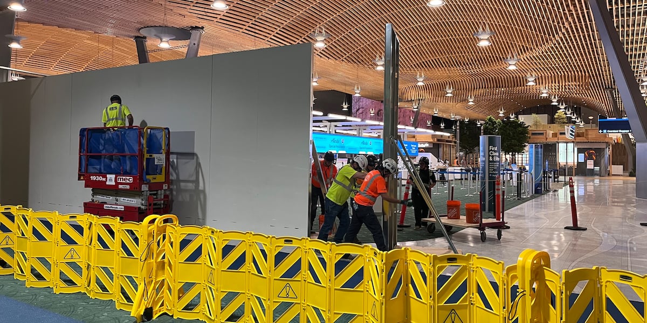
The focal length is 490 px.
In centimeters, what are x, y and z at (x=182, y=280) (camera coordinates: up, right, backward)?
(-108, -127, -443)

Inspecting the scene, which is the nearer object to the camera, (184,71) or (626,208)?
(184,71)

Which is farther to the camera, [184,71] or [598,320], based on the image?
[184,71]

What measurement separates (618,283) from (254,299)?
4.15m

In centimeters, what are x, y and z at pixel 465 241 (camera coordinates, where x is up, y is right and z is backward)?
(-138, 244, -842)

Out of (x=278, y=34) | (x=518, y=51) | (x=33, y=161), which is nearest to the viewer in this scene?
(x=33, y=161)

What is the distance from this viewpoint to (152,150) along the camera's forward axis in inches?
327

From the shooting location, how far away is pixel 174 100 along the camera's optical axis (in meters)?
8.81

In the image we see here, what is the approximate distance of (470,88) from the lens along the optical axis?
23016 mm

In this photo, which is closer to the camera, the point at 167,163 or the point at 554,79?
the point at 167,163

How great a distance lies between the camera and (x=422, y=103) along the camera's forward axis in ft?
91.9

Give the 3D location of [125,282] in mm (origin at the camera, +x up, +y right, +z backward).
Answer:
(-1148, -1879, -4652)

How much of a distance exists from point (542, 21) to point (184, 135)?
9418 mm

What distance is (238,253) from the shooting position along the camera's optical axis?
4.21 meters

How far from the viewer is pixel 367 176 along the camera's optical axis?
638 centimetres

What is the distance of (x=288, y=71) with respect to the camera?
7.46 meters

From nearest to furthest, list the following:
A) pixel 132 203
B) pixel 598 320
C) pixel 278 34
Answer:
pixel 598 320 < pixel 132 203 < pixel 278 34

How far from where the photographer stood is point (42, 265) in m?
5.36

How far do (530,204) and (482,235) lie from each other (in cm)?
791

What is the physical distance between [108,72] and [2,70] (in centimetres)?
461

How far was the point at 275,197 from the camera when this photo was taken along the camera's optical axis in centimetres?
755

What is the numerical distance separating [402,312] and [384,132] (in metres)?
3.61

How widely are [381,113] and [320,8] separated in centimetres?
1492
